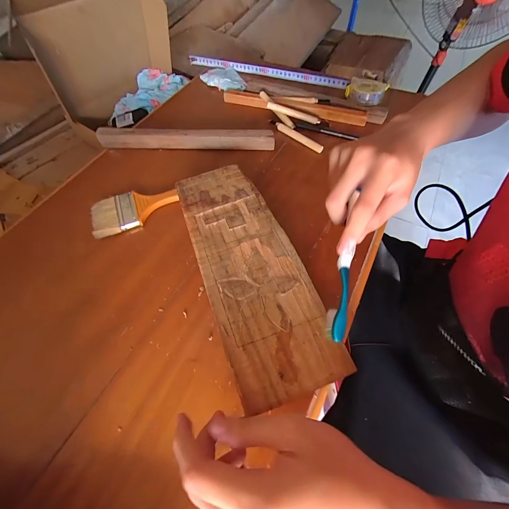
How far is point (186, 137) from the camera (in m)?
0.432
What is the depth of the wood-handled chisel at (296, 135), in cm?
45.0
